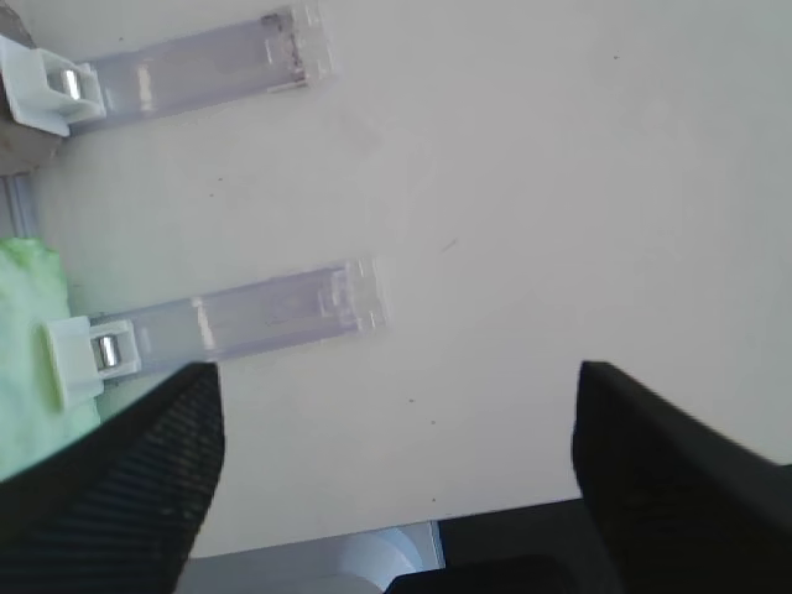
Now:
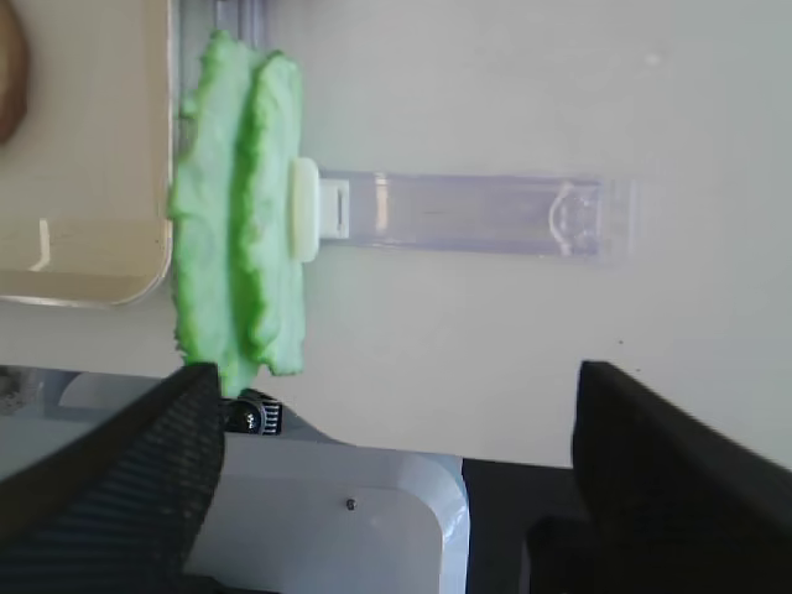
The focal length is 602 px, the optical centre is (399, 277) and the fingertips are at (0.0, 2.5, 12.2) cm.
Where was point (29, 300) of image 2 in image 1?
out of view
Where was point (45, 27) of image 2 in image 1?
out of view
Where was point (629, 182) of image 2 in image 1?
[370, 258]
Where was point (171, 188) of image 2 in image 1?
out of view
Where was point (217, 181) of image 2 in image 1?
out of view
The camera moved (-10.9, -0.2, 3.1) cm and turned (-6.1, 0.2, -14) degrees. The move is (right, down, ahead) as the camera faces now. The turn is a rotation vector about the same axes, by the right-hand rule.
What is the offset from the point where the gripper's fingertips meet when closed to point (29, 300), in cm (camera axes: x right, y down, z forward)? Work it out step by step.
Match in image 1: out of view, so can't triangulate
Depth ~ 26.5 cm
Right of the camera ~ -16.1 cm
Down from the camera ~ 1.0 cm
Offset = (right, down, depth) - fingertips = (-16.1, 1.0, 26.5) - (0.0, 2.5, 12.2) = (-16.1, -1.5, 14.3) cm
Between the fingers? no
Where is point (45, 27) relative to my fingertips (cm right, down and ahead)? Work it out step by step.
Match in image 1: out of view, so can't triangulate
Depth ~ 27.8 cm
Right of the camera ~ -16.2 cm
Down from the camera ~ -11.4 cm
Offset = (right, down, depth) - fingertips = (-16.2, -11.4, 27.8) - (0.0, 2.5, 12.2) = (-16.2, -13.9, 15.6) cm
Between the fingers? no
